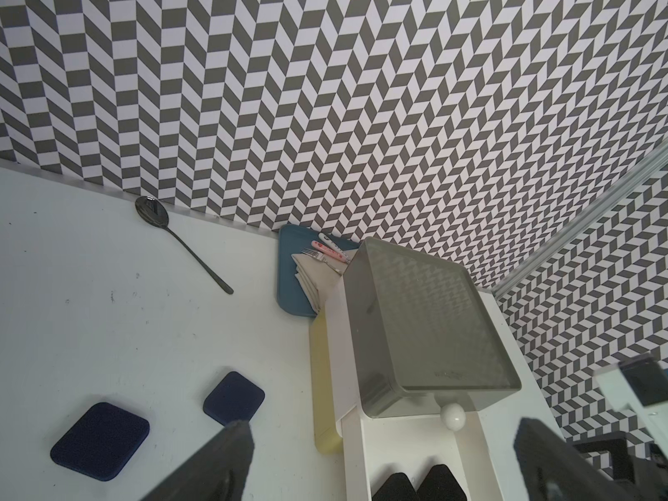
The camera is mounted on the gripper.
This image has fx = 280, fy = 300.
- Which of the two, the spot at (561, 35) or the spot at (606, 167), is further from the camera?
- The spot at (606, 167)
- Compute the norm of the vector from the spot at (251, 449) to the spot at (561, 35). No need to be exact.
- 644mm
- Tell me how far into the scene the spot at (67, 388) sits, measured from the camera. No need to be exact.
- 335mm
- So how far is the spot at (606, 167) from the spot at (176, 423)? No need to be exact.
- 965mm
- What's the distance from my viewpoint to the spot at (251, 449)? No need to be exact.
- 94mm
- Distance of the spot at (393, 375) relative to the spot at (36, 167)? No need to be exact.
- 602mm
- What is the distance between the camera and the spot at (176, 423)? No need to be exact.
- 347mm
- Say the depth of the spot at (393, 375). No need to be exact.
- 262mm
